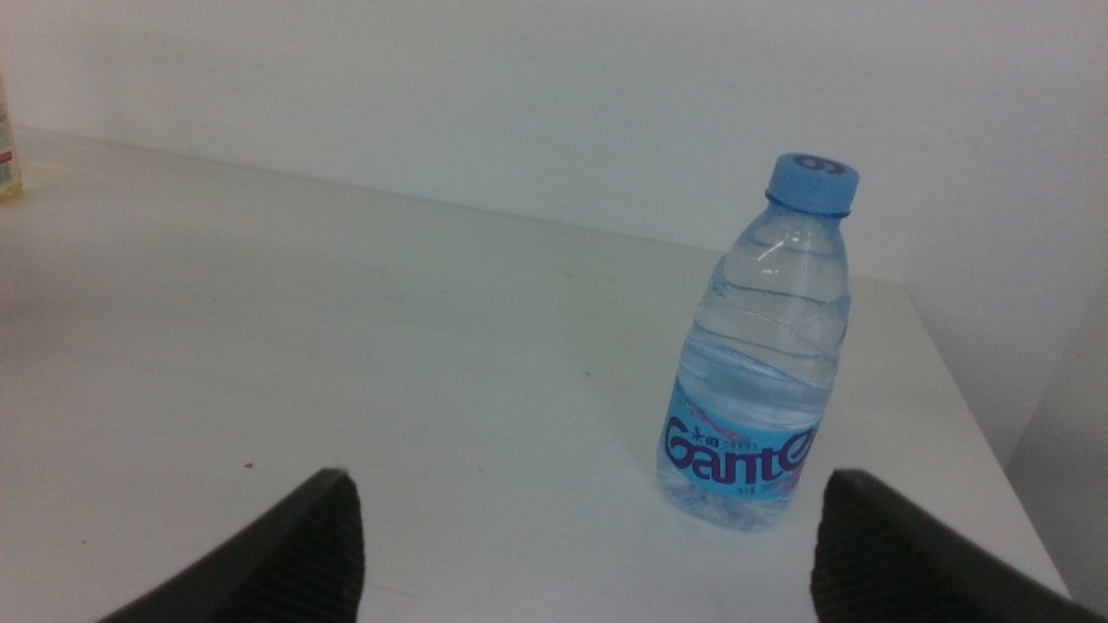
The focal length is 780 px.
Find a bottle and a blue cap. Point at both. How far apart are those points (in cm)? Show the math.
Bottle: at (764, 340), depth ≈ 31.4 cm
Blue cap: at (814, 182), depth ≈ 28.9 cm
Gap in the image plane ≈ 6.0 cm
Depth gap = 31.4 - 28.9 = 2.5 cm
Total distance = √(gap in the image plane² + depth gap²) = √(6.0² + 2.5²) = 6.5 cm
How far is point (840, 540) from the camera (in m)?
0.109
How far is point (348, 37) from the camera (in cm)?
60.9
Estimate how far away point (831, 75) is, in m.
0.574
